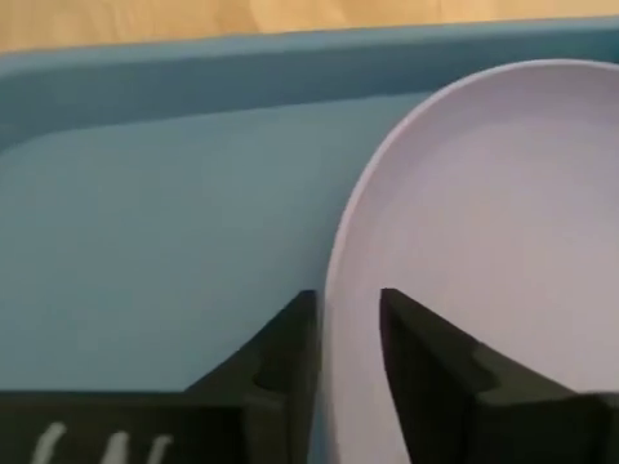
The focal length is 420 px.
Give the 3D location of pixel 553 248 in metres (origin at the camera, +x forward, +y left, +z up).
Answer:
(0.172, -0.101, -0.007)

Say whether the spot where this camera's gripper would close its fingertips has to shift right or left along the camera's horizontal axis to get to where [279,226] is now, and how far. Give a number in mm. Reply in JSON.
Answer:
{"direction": "left", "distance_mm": 21}

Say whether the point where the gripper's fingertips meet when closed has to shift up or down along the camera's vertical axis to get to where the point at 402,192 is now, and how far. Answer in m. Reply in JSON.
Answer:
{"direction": "up", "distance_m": 0.035}

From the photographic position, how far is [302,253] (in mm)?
155

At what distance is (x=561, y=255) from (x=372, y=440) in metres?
0.111

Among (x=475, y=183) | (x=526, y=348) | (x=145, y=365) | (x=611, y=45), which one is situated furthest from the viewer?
(x=611, y=45)

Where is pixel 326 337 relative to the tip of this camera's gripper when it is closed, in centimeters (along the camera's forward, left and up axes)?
(0.4, 0.5, -0.9)

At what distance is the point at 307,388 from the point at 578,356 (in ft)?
0.421

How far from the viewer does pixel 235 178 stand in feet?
0.537

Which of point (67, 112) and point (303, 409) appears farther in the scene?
point (67, 112)

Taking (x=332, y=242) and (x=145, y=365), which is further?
(x=332, y=242)

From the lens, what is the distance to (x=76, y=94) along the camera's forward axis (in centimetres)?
15.0

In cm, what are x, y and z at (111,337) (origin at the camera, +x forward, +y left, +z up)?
(13.0, 6.2, -3.3)

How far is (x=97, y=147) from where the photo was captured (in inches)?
6.19

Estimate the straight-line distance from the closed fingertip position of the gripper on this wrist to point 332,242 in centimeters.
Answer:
5.3

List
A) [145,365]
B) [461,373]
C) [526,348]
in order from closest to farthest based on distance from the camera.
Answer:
[461,373] → [145,365] → [526,348]

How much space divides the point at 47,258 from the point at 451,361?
13.0cm

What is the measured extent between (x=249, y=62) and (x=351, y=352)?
11.7cm

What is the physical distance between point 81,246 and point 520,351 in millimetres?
159

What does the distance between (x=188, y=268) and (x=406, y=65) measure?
0.134 meters

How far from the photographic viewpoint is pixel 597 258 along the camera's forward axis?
0.174 metres

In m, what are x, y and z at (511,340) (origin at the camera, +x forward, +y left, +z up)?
(0.152, -0.074, -0.040)

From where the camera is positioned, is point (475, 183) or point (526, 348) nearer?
point (526, 348)

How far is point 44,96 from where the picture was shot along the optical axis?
0.147 metres

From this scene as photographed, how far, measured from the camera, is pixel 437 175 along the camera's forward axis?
169 millimetres

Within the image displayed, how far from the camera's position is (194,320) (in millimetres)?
137

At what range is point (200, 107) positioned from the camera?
0.170m
